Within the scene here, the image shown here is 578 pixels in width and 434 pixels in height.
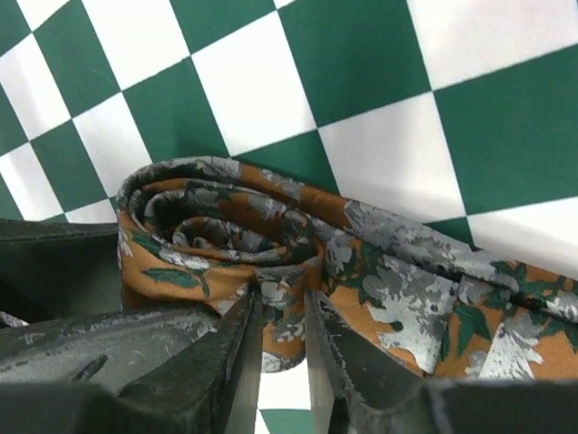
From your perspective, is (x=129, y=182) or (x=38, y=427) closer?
(x=38, y=427)

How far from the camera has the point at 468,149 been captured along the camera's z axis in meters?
0.13

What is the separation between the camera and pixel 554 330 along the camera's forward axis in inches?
4.97

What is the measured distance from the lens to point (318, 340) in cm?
11.4

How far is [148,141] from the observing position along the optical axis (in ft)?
0.63

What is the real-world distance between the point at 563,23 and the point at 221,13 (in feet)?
0.32

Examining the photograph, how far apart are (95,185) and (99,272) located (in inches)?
1.93

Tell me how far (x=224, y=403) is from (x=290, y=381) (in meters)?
0.13

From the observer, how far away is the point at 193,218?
16.0 cm

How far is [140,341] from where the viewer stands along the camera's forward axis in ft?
0.47

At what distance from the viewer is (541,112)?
122 mm

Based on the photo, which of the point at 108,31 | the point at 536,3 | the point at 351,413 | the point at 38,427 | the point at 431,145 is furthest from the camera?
the point at 108,31

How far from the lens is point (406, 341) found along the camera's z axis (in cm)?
14.7

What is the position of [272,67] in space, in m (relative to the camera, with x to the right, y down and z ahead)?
(-0.005, -0.047, 0.154)

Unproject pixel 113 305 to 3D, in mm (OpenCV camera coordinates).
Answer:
(-72, 37, 196)

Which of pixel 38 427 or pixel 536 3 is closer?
pixel 38 427

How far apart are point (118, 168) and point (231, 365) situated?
141 millimetres

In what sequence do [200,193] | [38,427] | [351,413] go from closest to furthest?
[38,427] → [351,413] → [200,193]

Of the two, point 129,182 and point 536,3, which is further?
point 129,182

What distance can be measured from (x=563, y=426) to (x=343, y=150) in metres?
0.13

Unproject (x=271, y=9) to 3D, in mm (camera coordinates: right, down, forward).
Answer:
(-5, -62, 147)

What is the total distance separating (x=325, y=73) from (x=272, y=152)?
3.3cm

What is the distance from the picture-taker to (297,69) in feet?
0.49
